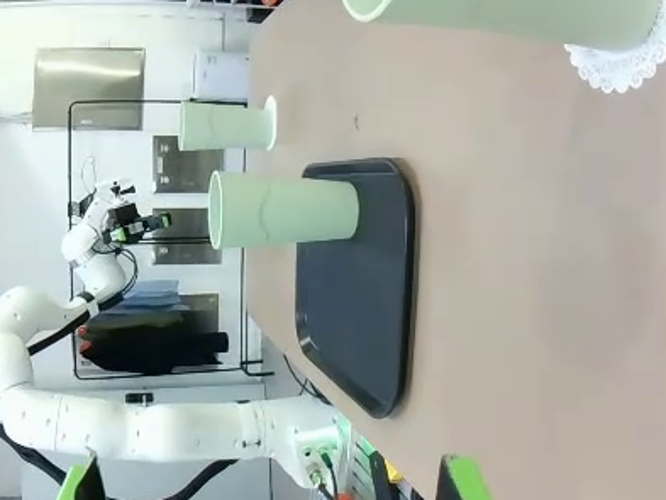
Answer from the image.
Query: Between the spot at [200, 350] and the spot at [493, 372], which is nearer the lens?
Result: spot at [493, 372]
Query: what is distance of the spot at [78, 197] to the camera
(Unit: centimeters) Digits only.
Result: 416.8
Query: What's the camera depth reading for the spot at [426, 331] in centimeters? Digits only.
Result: 54.9
